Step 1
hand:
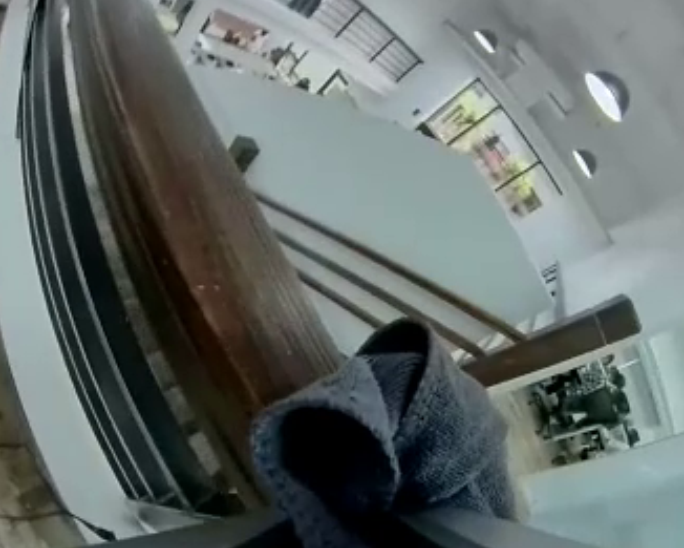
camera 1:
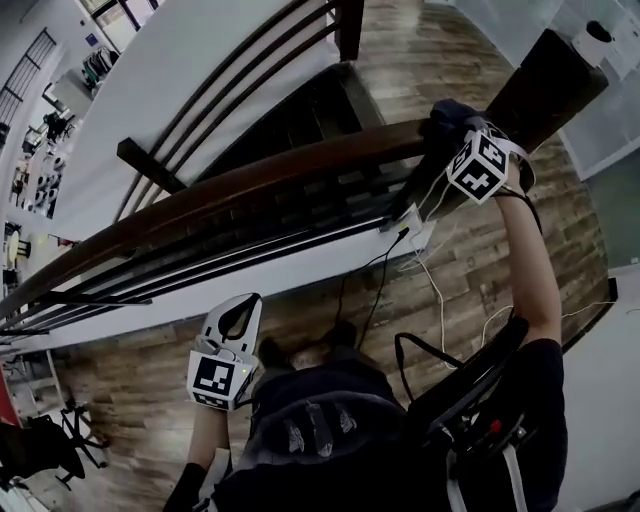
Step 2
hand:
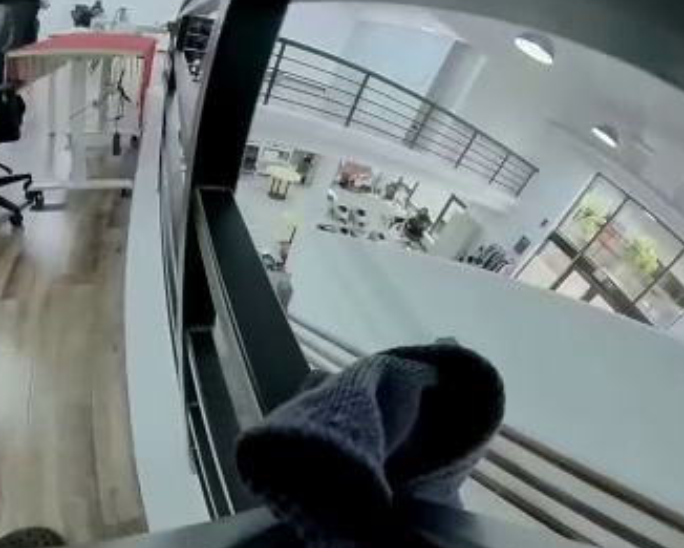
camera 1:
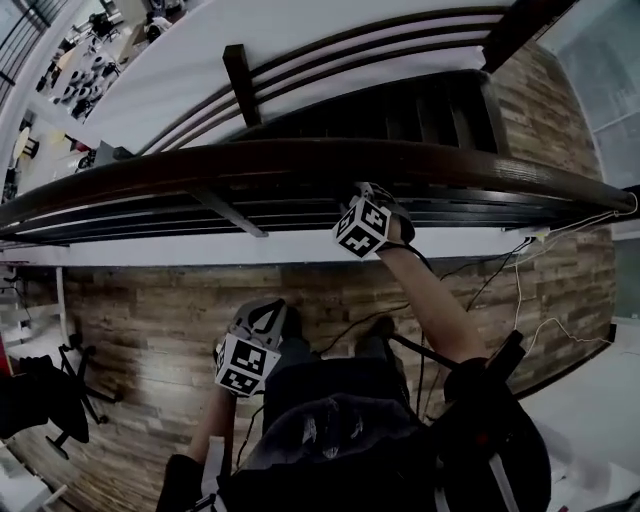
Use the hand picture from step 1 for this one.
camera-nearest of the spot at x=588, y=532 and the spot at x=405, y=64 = spot at x=588, y=532
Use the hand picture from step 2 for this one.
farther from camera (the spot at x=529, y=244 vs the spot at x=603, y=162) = spot at x=529, y=244
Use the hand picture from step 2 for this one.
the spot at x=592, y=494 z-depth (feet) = 3.1
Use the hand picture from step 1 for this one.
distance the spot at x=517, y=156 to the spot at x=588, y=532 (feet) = 22.3
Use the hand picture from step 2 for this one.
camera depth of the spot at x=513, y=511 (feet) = 4.0
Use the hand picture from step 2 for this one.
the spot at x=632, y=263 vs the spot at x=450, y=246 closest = spot at x=632, y=263
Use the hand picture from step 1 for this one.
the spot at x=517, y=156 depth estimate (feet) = 20.6
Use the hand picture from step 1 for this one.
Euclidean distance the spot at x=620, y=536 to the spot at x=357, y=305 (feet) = 8.6
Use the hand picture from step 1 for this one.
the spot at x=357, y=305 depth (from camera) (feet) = 5.9
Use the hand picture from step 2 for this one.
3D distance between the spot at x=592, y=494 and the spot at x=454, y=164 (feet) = 19.7
